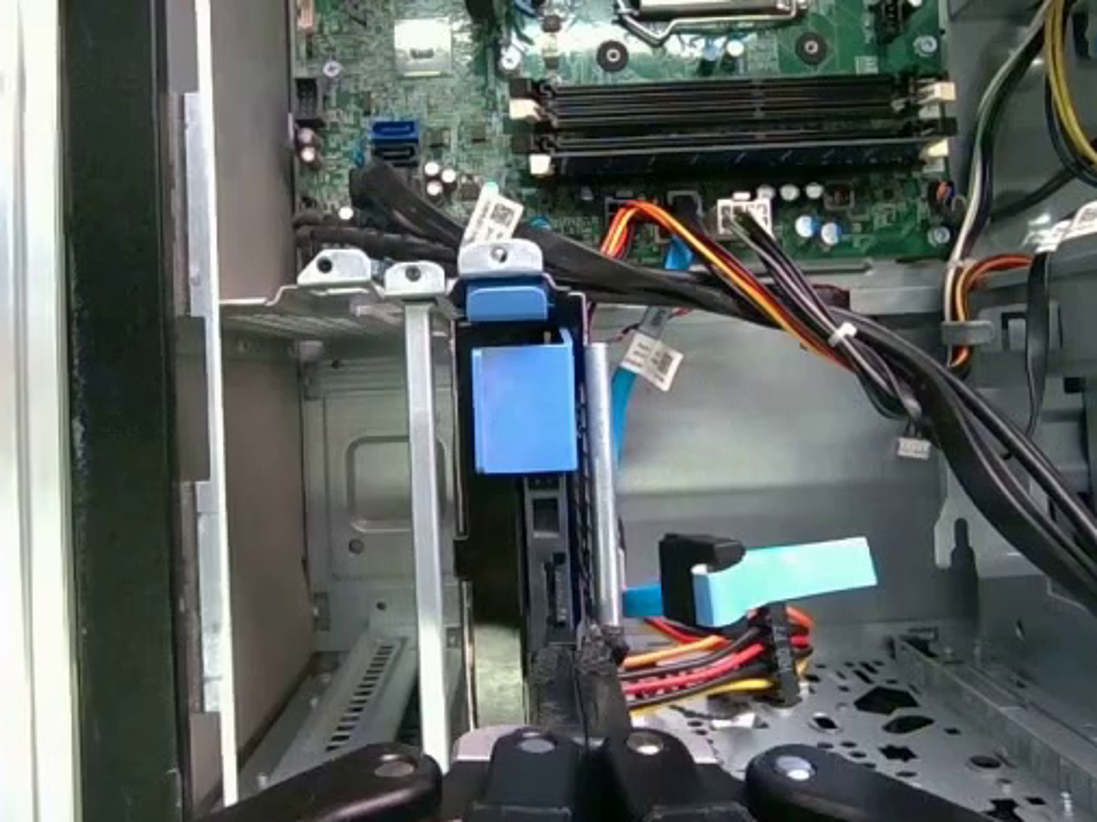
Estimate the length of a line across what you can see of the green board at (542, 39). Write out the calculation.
Real size ≈ 24.2 cm
Edges: (295, 39), (939, 39)
Apparent size = 939 - 295 = 644 px
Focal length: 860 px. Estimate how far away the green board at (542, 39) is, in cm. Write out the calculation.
Depth = focal length · real size / apparent size = 860 · 24.2 / 644 = 32.3 cm
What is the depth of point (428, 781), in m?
0.10
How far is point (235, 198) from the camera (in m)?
0.24
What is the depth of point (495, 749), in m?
0.12
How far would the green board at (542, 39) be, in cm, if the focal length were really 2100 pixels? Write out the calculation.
Depth = focal length · real size / apparent size = 2100 · 24.2 / 644 = 78.9 cm
